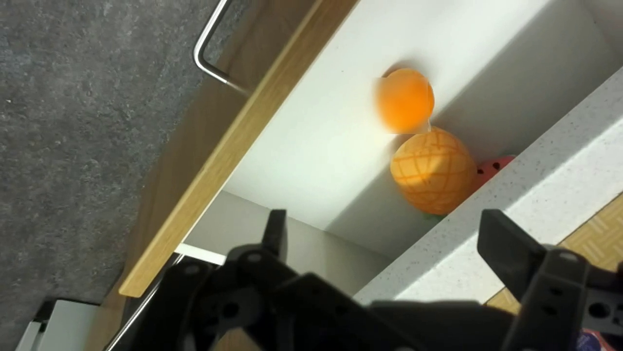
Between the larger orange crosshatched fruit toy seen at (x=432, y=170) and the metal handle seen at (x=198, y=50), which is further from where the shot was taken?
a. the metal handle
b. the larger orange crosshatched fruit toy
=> b. the larger orange crosshatched fruit toy
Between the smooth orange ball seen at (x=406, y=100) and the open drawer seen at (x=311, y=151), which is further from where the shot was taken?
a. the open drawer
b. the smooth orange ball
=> a. the open drawer
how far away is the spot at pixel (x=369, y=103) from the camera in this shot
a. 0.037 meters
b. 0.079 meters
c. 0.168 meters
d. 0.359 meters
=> d. 0.359 meters
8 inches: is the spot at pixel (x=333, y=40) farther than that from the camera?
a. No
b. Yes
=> b. Yes
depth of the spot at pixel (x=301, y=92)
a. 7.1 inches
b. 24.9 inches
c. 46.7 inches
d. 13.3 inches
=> d. 13.3 inches
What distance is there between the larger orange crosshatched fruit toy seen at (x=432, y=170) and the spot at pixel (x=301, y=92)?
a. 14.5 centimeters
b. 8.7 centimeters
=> a. 14.5 centimeters
